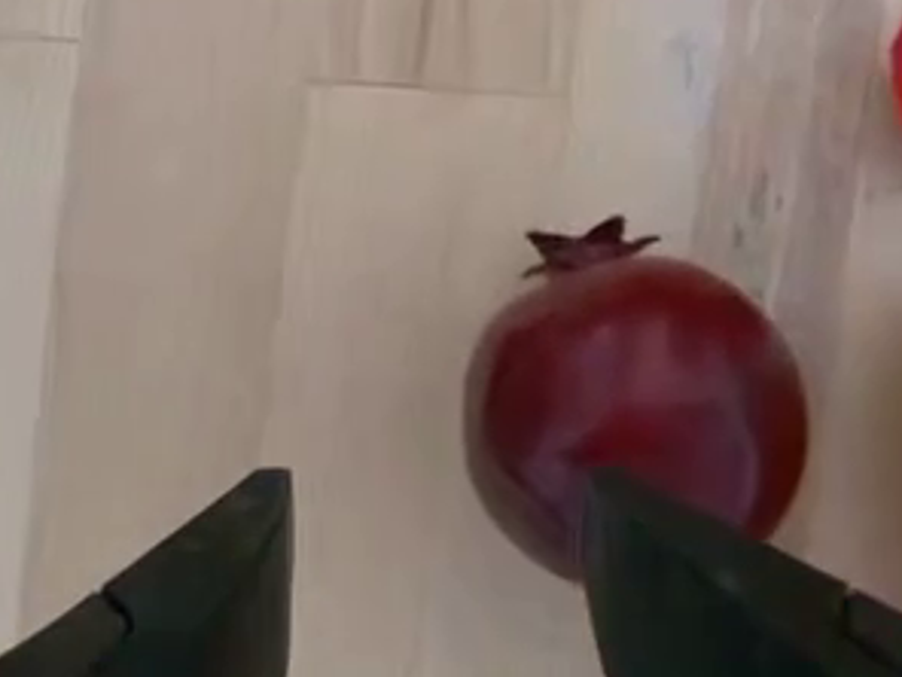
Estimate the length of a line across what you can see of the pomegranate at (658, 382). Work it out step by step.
True size ≈ 4.5 cm
Edges: (466, 424), (791, 354)
Apparent size = √((791 − 466)² + (424 − 354)²) = 332 px
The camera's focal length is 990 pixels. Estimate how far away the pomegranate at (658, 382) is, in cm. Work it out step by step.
Depth = focal length × true size ÷ apparent size = 990 × 4.5 ÷ 332 = 13.4 cm
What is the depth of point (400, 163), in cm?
17.5
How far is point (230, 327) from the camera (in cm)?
18.3
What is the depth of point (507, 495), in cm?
13.2
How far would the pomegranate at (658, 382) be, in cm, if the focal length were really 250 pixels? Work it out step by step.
Depth = focal length × true size ÷ apparent size = 250 × 4.5 ÷ 332 = 3.4 cm
